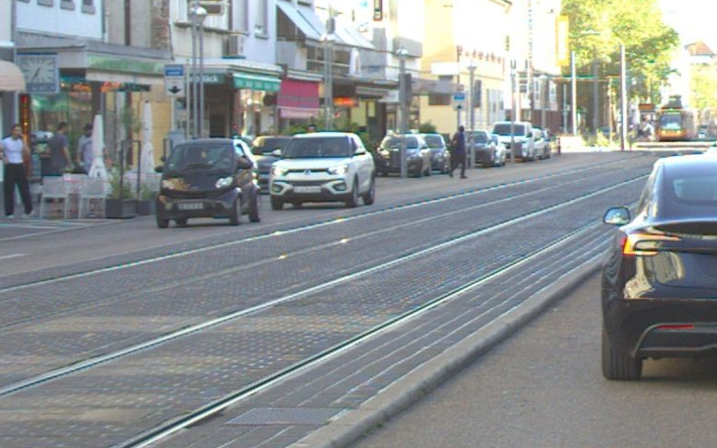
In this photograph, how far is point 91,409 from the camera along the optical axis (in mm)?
17729

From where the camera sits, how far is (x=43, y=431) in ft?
53.9

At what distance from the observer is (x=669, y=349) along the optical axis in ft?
62.0

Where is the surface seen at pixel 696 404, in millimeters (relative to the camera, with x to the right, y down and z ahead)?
(2015, 1069, 18830)

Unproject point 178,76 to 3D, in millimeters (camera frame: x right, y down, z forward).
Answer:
(-4329, -3549, 76684)

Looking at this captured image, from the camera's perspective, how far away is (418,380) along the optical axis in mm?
19572

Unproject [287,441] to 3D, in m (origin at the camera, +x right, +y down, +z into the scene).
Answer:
(-0.35, 1.07, 15.74)

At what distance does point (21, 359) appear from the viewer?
21588mm

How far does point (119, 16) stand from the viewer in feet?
256

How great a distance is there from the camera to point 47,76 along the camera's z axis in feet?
225

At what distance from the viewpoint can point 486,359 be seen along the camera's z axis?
69.9 ft

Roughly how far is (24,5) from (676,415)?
51577 mm

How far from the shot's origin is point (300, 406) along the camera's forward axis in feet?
58.1

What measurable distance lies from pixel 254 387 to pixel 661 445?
3612mm
